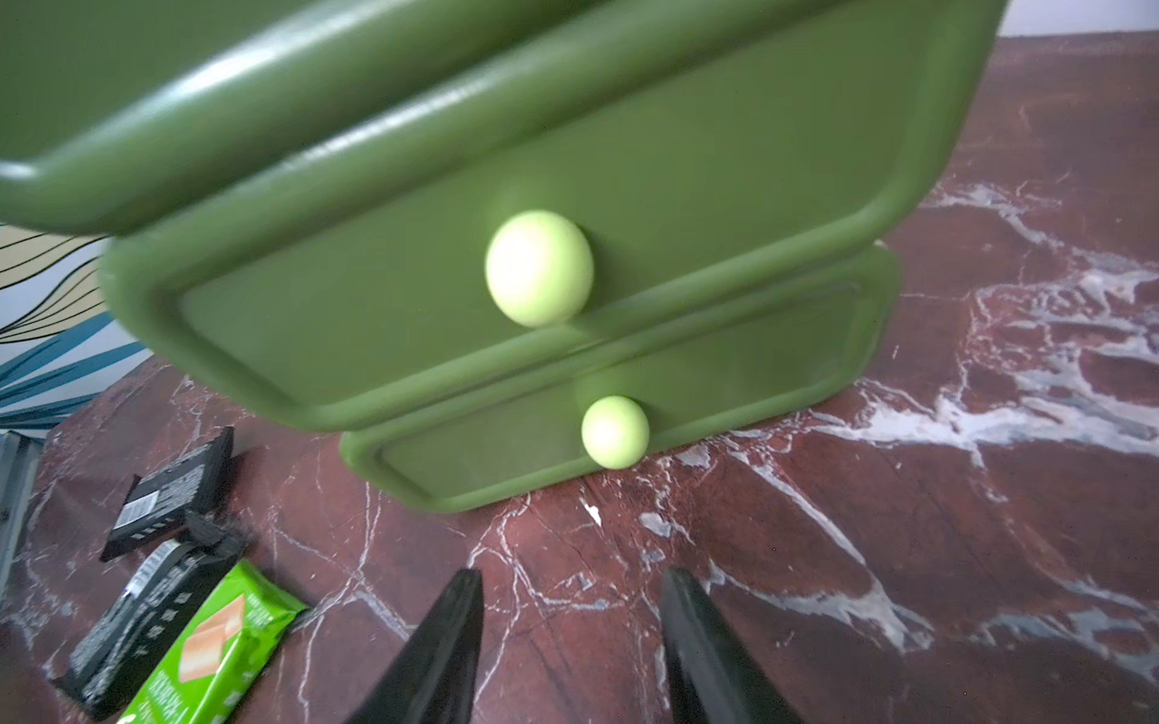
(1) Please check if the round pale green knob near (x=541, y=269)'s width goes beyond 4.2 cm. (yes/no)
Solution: No.
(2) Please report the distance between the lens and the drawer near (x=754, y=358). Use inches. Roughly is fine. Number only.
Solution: 6
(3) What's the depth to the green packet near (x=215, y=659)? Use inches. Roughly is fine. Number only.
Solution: 7
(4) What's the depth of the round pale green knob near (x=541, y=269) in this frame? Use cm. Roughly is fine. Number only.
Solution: 9
